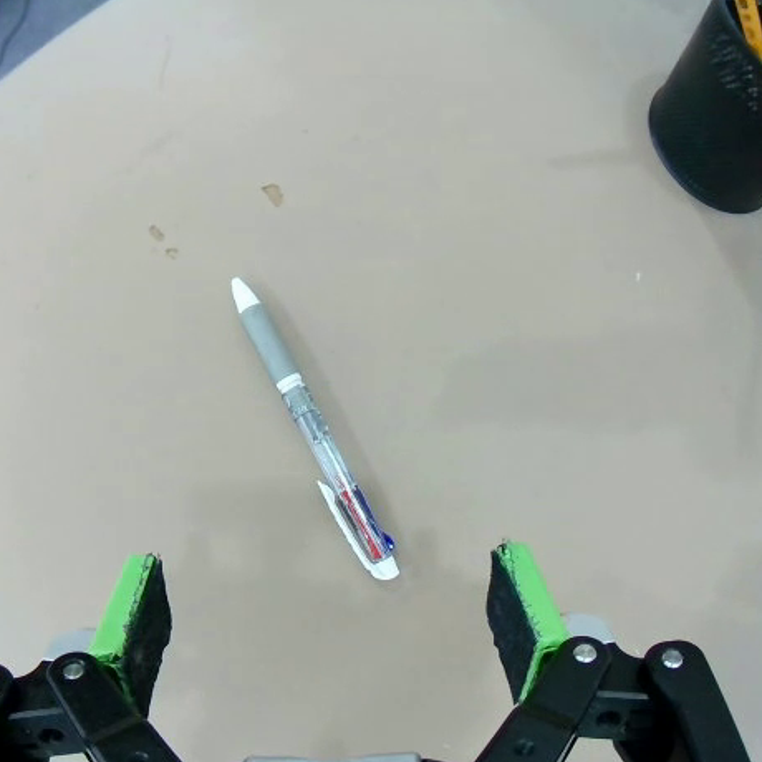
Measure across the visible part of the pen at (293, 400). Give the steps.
True size ≈ 14.0 cm
Endpoints: (230, 286), (391, 579)
Size in pixels = √((391 − 230)² + (579 − 286)²) = 334 px
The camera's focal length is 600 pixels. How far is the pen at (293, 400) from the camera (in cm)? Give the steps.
Depth = focal length × true size ÷ size in pixels = 600 × 14.0 ÷ 334 = 25.1 cm
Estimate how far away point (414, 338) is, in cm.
24.8
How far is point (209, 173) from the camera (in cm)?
27.0
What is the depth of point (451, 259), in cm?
24.9
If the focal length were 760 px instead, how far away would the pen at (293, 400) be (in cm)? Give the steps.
Depth = focal length × true size ÷ size in pixels = 760 × 14.0 ÷ 334 = 31.9 cm
